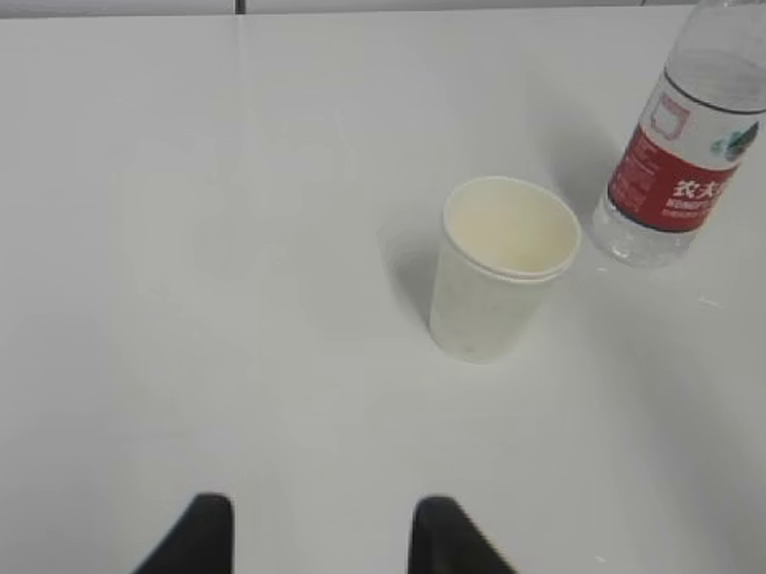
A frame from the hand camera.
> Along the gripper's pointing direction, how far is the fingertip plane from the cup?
Roughly 305 millimeters.
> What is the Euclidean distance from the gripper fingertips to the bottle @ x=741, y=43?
roughly 386 millimeters
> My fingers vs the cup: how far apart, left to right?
98 millimeters right.
